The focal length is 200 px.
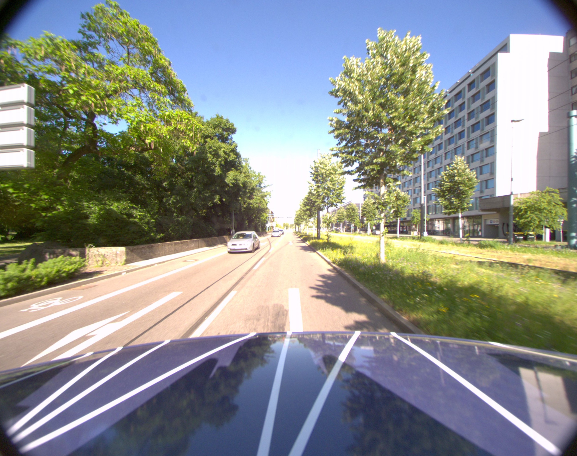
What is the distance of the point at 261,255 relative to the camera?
12.9 m

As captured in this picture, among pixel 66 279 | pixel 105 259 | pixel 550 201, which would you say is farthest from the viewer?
pixel 550 201

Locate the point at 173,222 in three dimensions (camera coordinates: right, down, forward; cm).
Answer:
(-943, -67, 1639)

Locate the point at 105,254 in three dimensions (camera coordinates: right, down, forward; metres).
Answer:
(-7.88, 1.05, 8.68)

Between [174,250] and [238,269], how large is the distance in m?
6.70

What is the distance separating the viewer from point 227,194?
22.1m

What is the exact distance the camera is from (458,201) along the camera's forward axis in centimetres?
1684

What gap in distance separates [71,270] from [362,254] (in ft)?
36.0

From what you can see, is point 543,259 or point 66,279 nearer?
point 66,279

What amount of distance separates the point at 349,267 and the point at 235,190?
52.7 feet

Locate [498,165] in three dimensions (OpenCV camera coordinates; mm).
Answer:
(35079, -10795, 34093)

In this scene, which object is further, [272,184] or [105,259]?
[272,184]

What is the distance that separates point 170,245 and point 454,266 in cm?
1433

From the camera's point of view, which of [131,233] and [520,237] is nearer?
[131,233]

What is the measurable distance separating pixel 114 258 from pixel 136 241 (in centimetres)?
234

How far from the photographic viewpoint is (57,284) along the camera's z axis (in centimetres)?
601

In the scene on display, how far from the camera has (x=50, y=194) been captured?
9.84 metres

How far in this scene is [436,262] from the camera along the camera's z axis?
27.0 ft

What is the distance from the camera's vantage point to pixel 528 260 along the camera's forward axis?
927cm

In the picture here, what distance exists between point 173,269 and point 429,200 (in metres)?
59.3

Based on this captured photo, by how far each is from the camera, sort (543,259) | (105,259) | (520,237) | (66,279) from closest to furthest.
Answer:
1. (66,279)
2. (105,259)
3. (543,259)
4. (520,237)

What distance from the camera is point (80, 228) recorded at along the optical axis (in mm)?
9126

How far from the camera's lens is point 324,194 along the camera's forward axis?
50.9 feet
